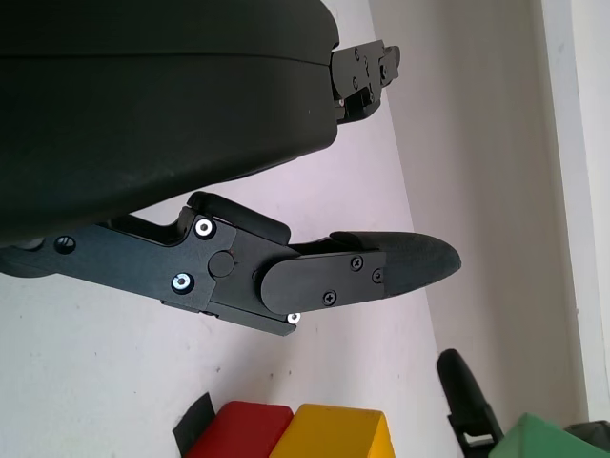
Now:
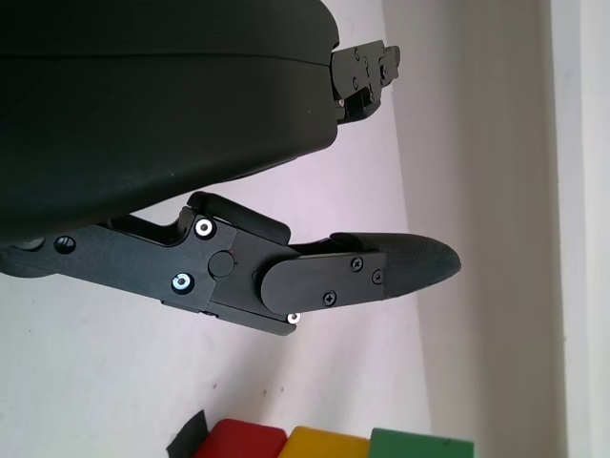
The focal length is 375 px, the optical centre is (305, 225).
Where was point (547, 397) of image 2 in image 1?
[562, 368]
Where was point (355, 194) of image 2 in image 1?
[351, 175]
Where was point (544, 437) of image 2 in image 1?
[562, 408]
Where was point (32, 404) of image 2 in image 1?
[32, 389]
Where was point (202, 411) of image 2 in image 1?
[207, 394]
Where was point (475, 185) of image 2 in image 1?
[475, 159]
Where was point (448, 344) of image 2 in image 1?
[459, 322]
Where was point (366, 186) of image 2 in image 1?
[363, 167]
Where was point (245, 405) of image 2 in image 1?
[251, 388]
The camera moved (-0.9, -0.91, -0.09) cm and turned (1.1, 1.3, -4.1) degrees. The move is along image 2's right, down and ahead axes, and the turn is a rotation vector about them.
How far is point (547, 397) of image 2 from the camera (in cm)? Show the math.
Same point in image 1: (562, 368)
Lens distortion: small
With the camera's turn undone = (562, 368) rotated by (-1.1, -1.3, 4.1) degrees = (541, 392)
Disparity in x = 541 - 547 = -6 px, too small to triangulate
Estimated depth ≈ 56.0 cm
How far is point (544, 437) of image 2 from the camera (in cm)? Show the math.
Same point in image 1: (562, 408)
Lens distortion: small
With the camera's turn undone = (562, 408) rotated by (-1.1, -1.3, 4.1) degrees = (538, 432)
Disparity in x = 538 - 544 = -6 px, too small to triangulate
Estimated depth ≈ 58.3 cm
